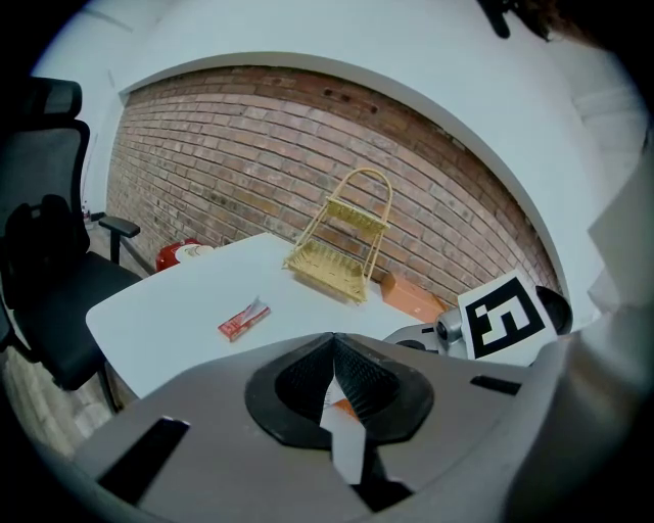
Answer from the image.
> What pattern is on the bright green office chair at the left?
The chair is black, not green.
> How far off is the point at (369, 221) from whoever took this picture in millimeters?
approximately 328 mm
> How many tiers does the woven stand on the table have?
Two tiers.
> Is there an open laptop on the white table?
No, there isn't.
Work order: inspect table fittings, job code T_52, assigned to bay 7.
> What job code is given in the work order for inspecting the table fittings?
The job code is T_52.
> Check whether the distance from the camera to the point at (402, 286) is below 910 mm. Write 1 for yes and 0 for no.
1
